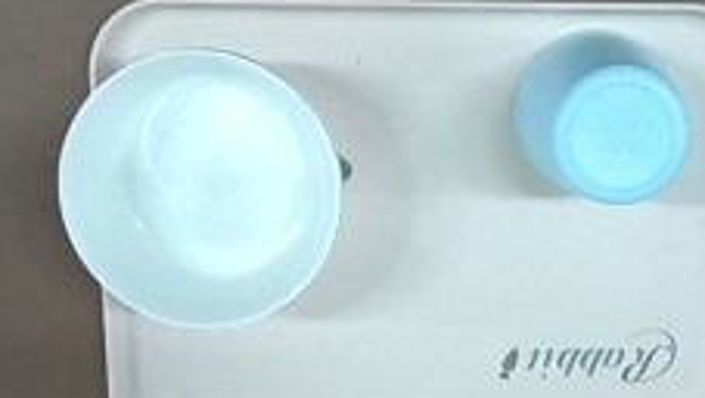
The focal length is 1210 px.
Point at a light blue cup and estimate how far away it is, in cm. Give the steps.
Location: (604, 125)
Endpoints: (545, 176), (653, 68)
Span in the image = √((653 - 545)² + (176 - 68)²) = 153 px
Physical span ≈ 6.0 cm
Distance = focal length · physical span / span in the image = 1210 · 6.0 / 153 = 47.5 cm
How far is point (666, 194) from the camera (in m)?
0.573
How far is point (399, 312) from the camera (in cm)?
58.4
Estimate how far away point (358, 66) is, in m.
0.555
